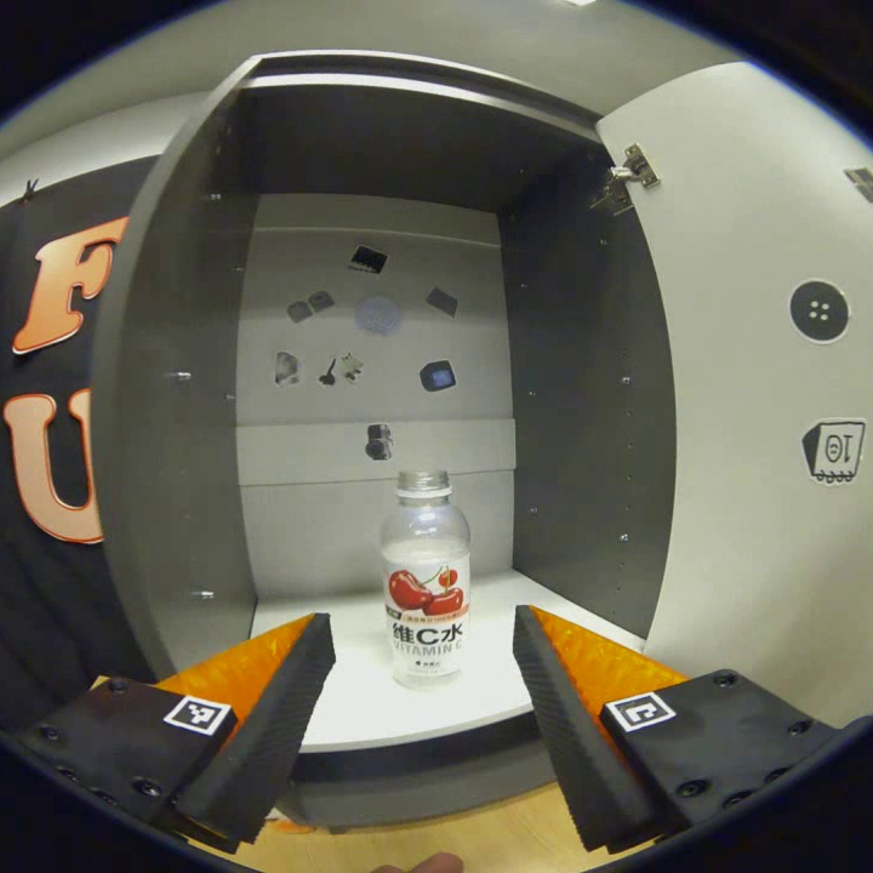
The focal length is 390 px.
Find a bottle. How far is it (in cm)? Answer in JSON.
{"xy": [424, 578], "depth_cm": 23.9}
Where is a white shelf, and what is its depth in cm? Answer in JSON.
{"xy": [374, 715], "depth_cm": 22.0}
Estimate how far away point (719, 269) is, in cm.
18.6
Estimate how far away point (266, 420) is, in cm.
42.9
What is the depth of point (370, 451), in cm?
46.1
